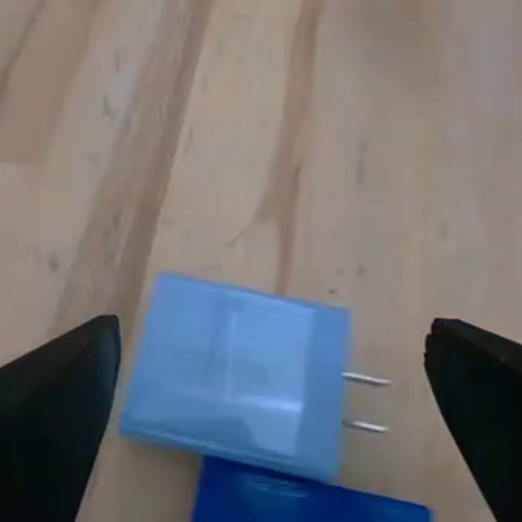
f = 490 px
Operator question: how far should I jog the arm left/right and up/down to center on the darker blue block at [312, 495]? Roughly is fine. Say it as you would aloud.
Right: one centimetre; down: five centimetres
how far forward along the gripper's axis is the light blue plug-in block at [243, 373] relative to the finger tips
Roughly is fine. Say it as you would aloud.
One centimetre
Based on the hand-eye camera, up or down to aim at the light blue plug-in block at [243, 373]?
Down
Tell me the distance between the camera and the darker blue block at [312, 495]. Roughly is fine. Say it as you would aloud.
Twelve centimetres
